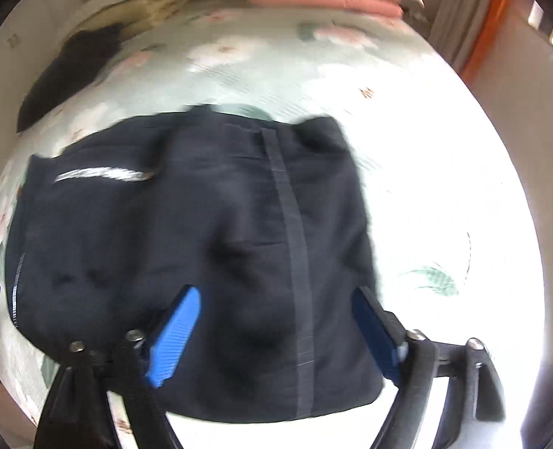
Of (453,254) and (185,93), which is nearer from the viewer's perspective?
(453,254)

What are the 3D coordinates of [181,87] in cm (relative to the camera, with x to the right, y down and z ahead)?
(-22.9, -33.4, 44.7)

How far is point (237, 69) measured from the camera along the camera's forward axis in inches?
18.08

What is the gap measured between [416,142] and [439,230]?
18.1cm

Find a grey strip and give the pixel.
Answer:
[296,270]

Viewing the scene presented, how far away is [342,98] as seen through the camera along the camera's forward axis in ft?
1.32

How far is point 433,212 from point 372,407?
11.51 inches

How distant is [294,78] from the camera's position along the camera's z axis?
0.43m

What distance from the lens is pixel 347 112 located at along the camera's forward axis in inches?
15.18

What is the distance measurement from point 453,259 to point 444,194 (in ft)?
0.38

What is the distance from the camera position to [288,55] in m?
0.48

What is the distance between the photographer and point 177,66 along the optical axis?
49.8 centimetres

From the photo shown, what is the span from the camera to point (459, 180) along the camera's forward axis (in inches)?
12.69

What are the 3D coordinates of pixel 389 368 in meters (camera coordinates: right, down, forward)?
(0.047, 0.059, 0.072)

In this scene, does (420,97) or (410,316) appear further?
(420,97)

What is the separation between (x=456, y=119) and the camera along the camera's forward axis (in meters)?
0.39

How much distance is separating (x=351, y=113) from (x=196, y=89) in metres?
0.35

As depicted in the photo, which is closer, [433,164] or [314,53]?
[433,164]
